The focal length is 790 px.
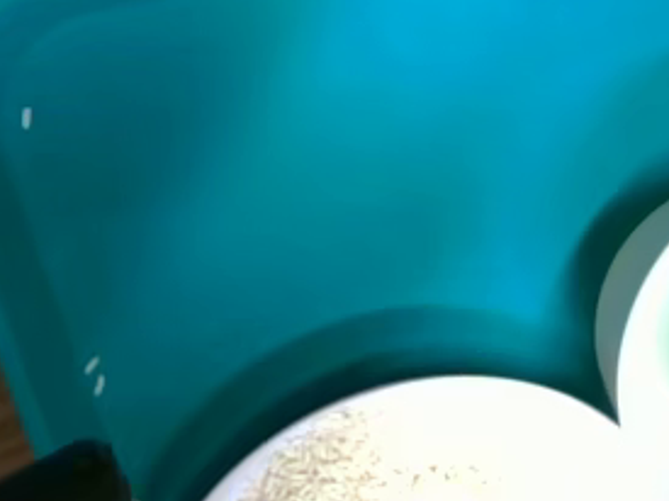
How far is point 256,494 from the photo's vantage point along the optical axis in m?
0.269

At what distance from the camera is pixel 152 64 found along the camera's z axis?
0.242m

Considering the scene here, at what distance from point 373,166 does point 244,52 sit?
0.051m

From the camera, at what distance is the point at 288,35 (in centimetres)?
24.2

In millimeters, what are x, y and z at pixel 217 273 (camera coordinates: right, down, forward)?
(-34, 7, 259)

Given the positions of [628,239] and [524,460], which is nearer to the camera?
[628,239]

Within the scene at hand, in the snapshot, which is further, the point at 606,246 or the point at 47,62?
the point at 606,246

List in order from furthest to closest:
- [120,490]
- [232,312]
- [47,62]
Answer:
[232,312] → [47,62] → [120,490]

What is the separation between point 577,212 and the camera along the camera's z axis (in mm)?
261

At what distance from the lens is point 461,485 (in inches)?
10.70

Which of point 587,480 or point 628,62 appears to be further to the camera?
point 587,480

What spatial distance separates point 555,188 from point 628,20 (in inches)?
2.41

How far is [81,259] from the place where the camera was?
25.5cm

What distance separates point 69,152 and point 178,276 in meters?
0.048

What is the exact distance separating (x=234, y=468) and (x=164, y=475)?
0.071ft

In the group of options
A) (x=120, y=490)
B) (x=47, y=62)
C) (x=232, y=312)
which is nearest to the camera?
(x=120, y=490)

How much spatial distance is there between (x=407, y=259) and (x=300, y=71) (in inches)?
2.69

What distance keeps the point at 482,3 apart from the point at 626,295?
0.101m

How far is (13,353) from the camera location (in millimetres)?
247

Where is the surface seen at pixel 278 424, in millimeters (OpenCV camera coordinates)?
(-17, 57, 272)

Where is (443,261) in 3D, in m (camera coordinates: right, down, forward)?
(0.037, 0.004, 0.262)

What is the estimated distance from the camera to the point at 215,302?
10.27 inches

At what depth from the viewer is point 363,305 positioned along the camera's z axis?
0.866 ft
